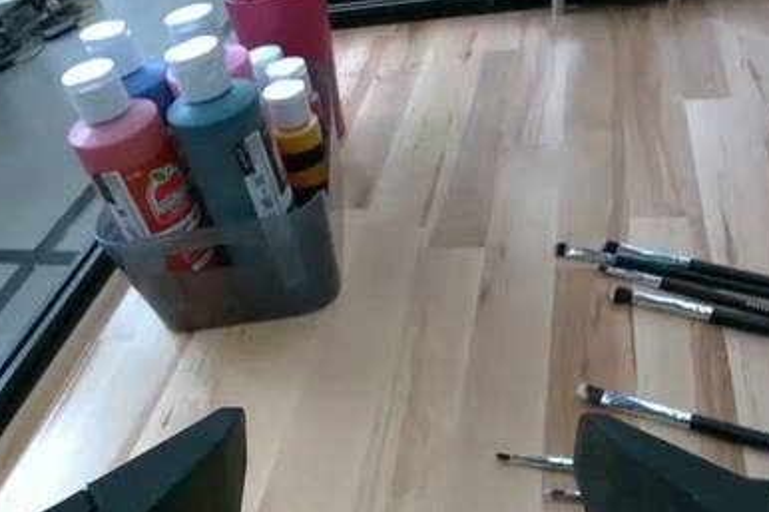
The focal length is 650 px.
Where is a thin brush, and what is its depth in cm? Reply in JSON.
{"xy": [596, 395], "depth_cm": 32.7}
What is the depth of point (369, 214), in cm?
47.4
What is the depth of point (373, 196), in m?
0.49
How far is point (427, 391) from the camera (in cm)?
35.3
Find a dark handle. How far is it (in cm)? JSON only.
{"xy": [734, 433], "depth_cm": 29.5}
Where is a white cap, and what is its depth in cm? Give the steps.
Location: (92, 78)
Edge pixels: (82, 62), (108, 120)
Apparent size = sqrt((108 - 82)^2 + (120 - 62)^2) = 64 px
Real size ≈ 3.3 cm
Distance from the camera = focal length * real size / apparent size = 650 * 3.3 / 64 = 33.5 cm
